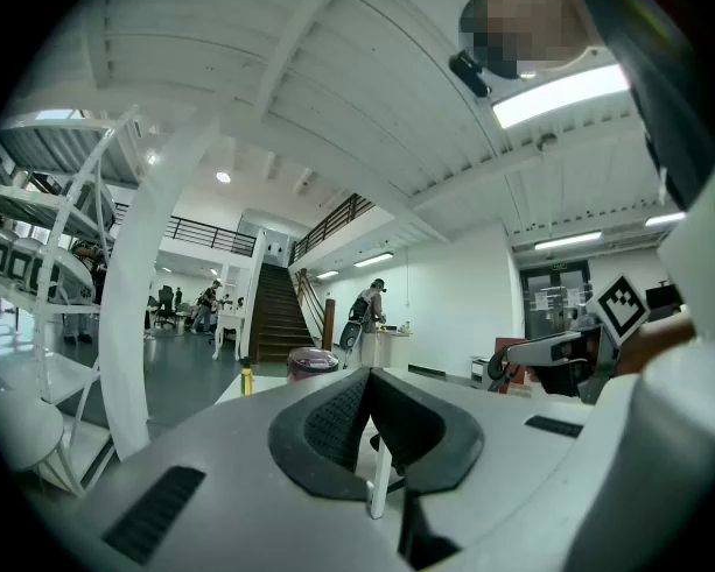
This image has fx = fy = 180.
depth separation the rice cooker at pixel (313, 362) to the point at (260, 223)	21.5 feet
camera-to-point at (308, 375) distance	2.4 feet
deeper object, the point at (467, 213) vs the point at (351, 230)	the point at (351, 230)
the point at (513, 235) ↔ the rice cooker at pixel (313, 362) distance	12.8 feet
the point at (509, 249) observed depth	7.5 feet
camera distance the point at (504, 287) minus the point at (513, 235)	-1.5 feet
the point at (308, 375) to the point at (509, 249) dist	10.7 feet
